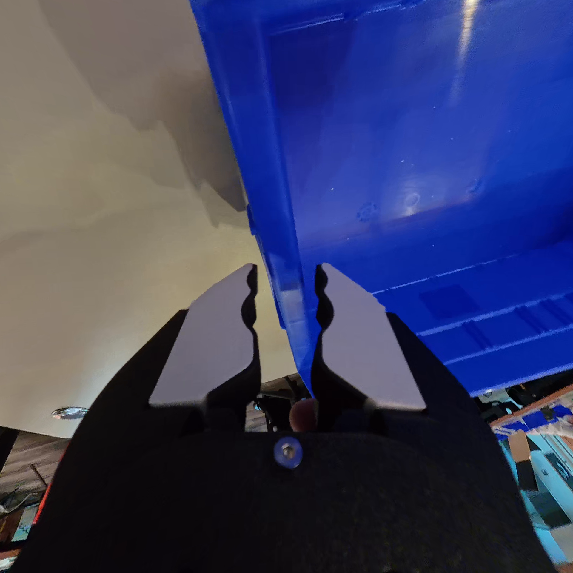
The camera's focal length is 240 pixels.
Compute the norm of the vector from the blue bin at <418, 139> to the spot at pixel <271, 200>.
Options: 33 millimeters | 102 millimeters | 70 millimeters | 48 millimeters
102 millimeters

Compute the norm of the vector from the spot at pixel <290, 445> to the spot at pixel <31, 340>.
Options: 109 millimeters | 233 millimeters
233 millimeters

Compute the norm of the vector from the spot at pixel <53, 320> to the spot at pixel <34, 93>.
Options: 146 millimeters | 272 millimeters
146 millimeters

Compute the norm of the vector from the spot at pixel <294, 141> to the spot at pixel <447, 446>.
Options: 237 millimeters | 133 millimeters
133 millimeters

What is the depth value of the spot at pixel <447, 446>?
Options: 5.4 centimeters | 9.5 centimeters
5.4 centimeters

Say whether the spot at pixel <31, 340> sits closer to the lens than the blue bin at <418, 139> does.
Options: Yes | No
No

